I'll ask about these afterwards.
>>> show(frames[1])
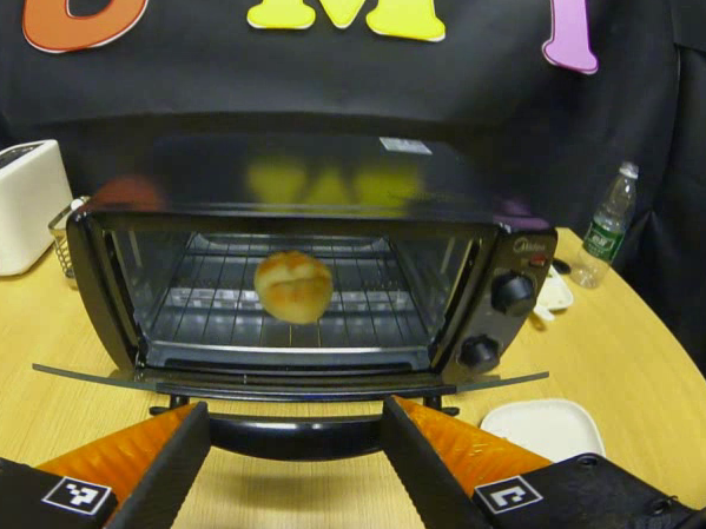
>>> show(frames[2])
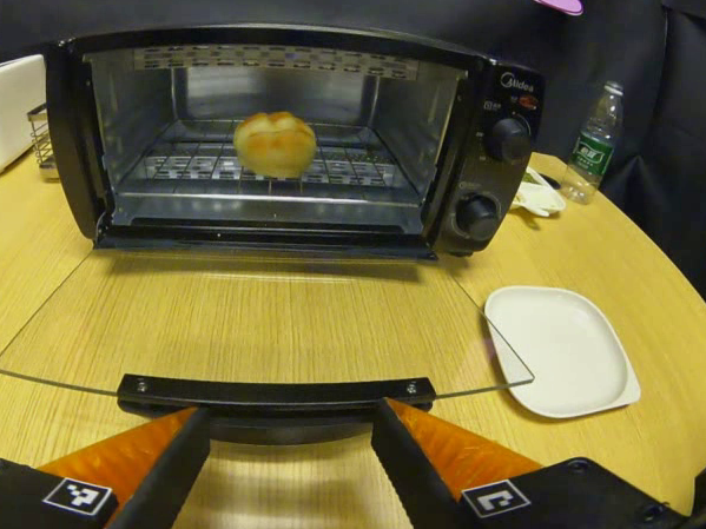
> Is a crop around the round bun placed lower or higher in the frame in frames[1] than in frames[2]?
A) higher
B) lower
B)
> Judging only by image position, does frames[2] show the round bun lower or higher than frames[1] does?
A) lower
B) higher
B)
